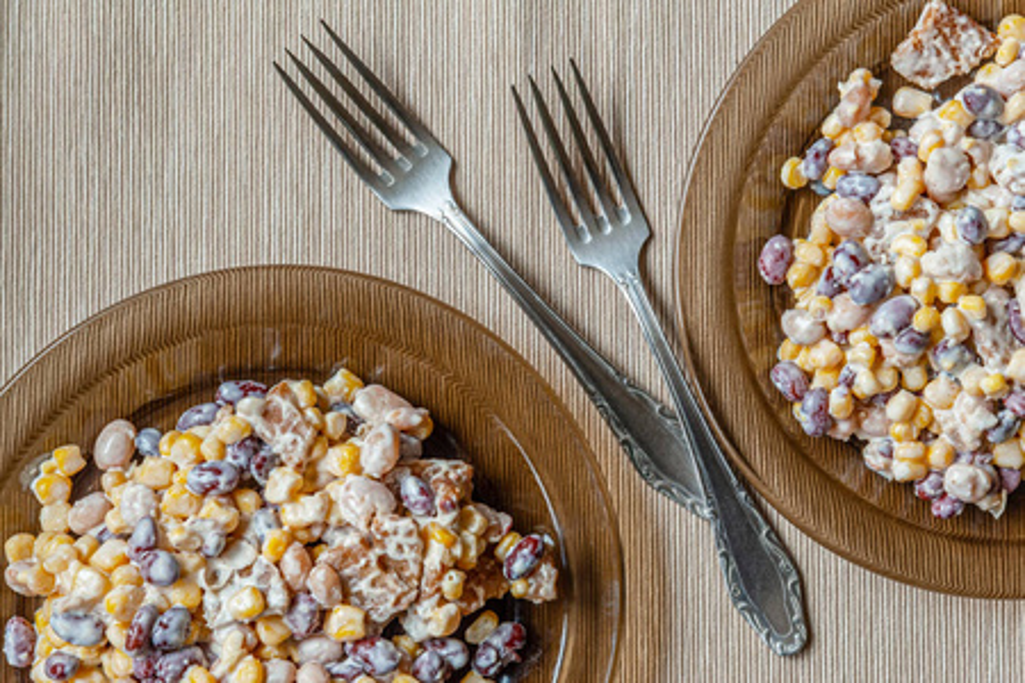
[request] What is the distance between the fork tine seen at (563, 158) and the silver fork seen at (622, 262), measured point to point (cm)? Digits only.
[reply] 3.8
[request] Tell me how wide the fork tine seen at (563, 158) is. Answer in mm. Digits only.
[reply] 3
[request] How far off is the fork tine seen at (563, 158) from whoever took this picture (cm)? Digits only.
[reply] 48.2
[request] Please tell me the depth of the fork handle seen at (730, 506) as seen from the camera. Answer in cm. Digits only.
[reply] 47.7
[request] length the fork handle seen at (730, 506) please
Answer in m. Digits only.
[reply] 0.128
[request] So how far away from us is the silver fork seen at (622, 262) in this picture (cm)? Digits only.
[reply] 48.5
